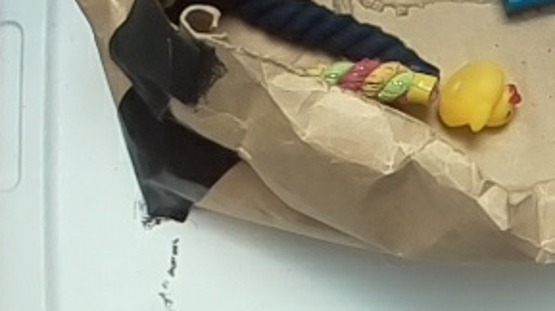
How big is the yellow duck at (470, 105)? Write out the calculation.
Physical span ≈ 3.4 cm
Opposite edges: (444, 124), (506, 79)
Span in the image = √((506 - 444)² + (124 - 79)²) = 77 px
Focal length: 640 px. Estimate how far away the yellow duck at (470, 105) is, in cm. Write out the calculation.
Depth = focal length · physical span / span in the image = 640 · 3.4 / 77 = 28.3 cm
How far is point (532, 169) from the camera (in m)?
0.29
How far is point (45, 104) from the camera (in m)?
0.29
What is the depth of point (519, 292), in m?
0.28
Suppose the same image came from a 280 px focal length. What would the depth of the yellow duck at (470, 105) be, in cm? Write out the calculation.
Depth = focal length · physical span / span in the image = 280 · 3.4 / 77 = 12.4 cm
